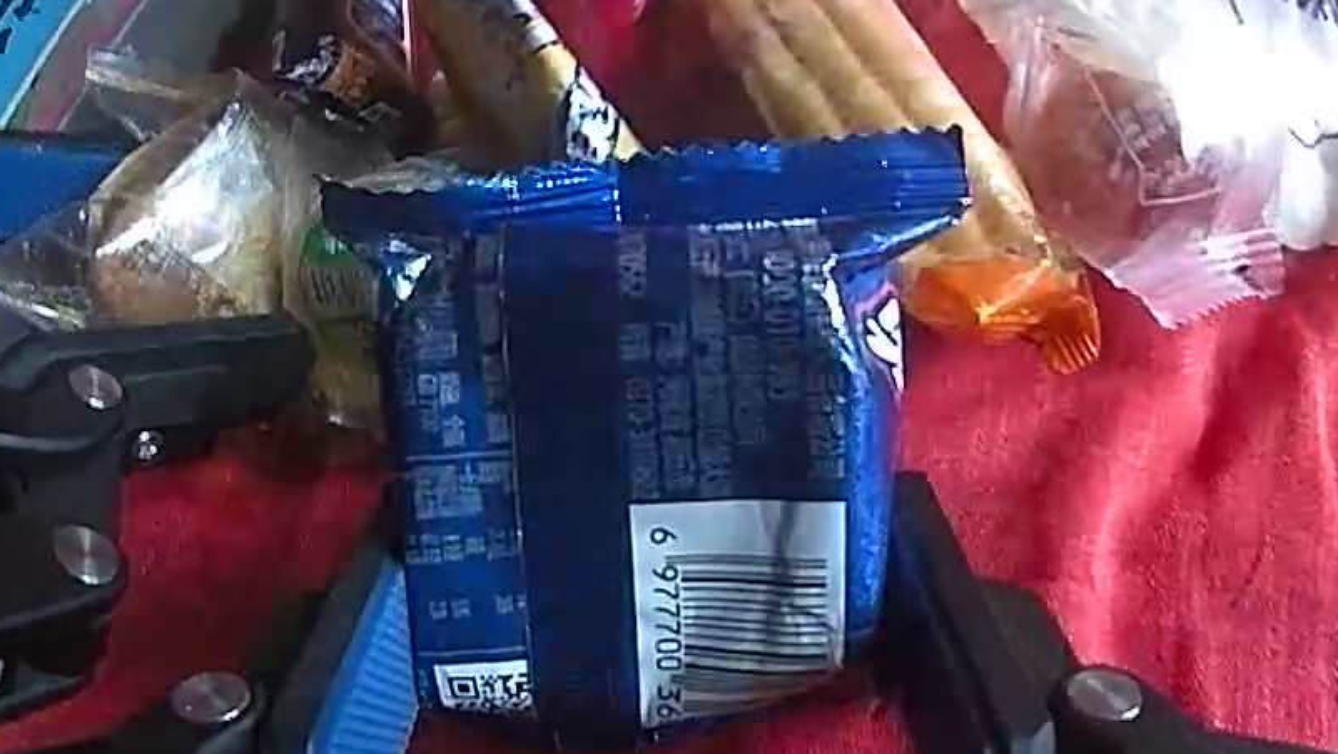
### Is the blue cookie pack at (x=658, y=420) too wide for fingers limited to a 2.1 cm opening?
Yes

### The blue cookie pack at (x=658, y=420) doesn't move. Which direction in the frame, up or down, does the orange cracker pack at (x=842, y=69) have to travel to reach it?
Down

